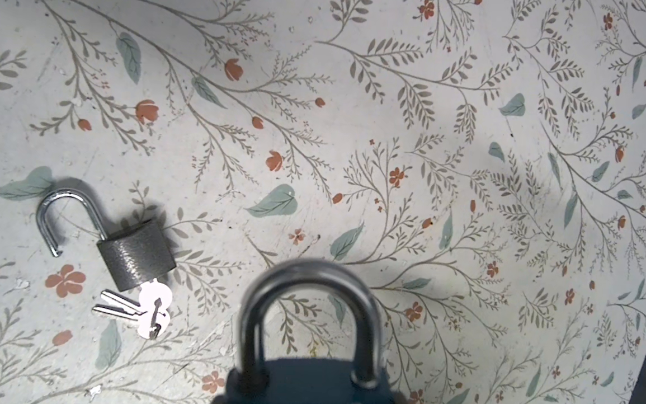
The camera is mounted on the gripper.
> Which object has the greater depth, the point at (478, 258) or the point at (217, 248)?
The point at (478, 258).
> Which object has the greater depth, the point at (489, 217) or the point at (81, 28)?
The point at (489, 217).
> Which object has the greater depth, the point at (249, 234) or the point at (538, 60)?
The point at (538, 60).
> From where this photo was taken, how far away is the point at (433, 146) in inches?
11.6 inches.
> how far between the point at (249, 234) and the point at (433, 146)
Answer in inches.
6.1 inches.
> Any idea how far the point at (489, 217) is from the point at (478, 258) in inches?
1.3 inches.
